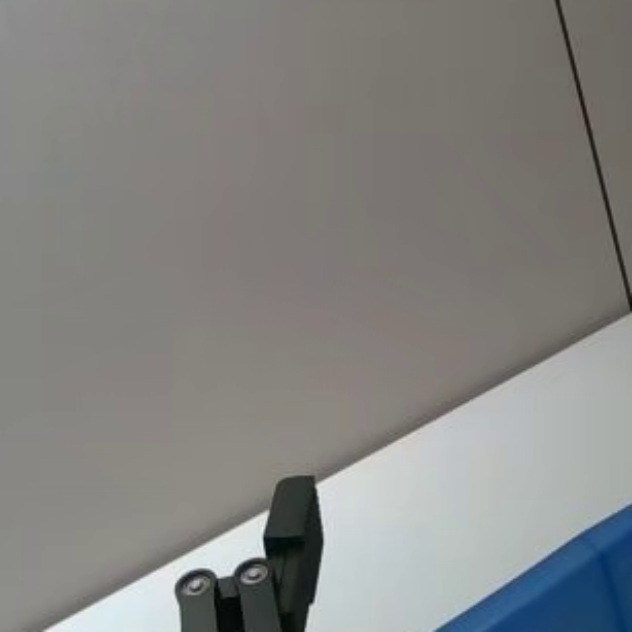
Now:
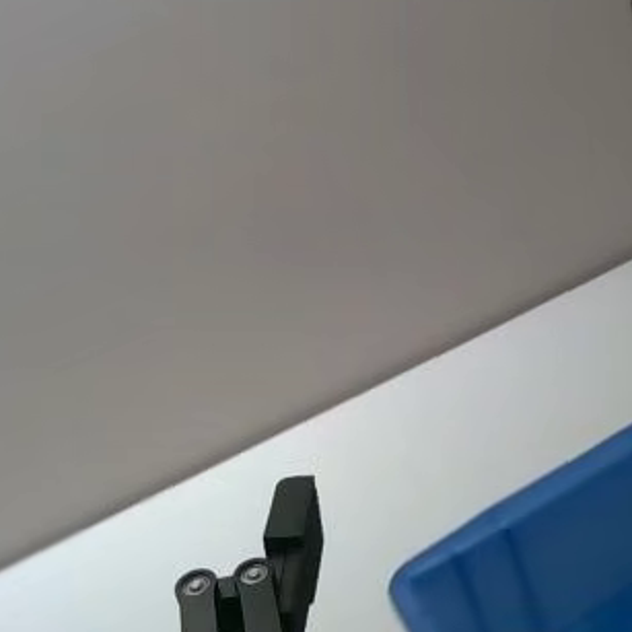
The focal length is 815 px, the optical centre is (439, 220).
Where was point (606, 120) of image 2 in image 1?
[555, 199]
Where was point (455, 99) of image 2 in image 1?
[403, 183]
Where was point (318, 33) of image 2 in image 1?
[260, 120]
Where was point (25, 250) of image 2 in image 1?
out of view
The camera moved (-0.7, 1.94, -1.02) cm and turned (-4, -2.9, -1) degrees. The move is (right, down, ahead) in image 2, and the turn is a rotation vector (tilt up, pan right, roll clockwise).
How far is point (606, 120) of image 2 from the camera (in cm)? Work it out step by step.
In image 1: (555, 199)
Lens distortion: small
With the camera's turn undone = (555, 199) rotated by (4, 2.9, 1) degrees = (599, 144)
Disparity in y = 144 - 120 = 24 px
Pixels from centre = 144 - 220 = -76 px
Depth = (focal length · move down - pixels from centre · move ahead) / disparity = (815 · 1.94 - (-76) · (-1.02)) / 24 = (1581.1 - 77.52) / 24 = 1503.58 / 24 = 62.6 cm
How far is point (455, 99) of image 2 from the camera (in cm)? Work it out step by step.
In image 1: (403, 183)
Lens distortion: small
With the camera's turn undone = (403, 183) rotated by (4, 2.9, 1) degrees = (445, 125)
Disparity in y = 125 - 99 = 26 px
Pixels from centre = 125 - 220 = -95 px
Depth = (focal length · move down - pixels from centre · move ahead) / disparity = (815 · 1.94 - (-95) · (-1.02)) / 26 = (1581.1 - 96.9) / 26 = 1484.2 / 26 = 57.1 cm
